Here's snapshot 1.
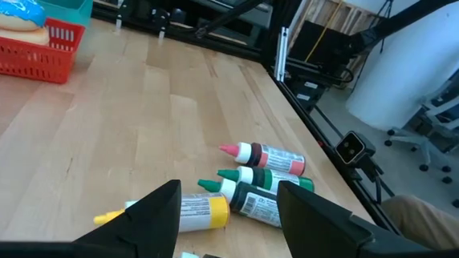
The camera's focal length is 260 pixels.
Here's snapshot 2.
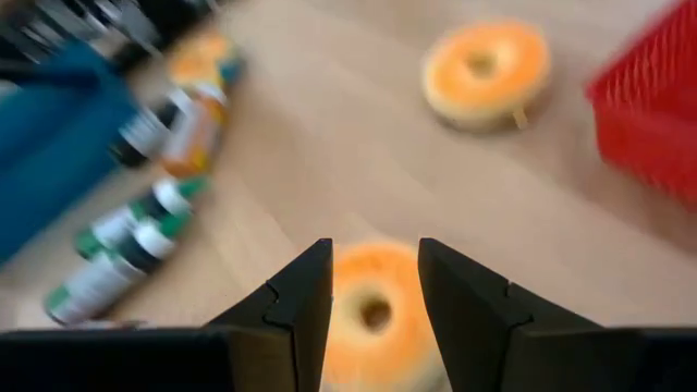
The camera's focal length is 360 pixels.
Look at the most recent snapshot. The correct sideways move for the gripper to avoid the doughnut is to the left.
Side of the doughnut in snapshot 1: left.
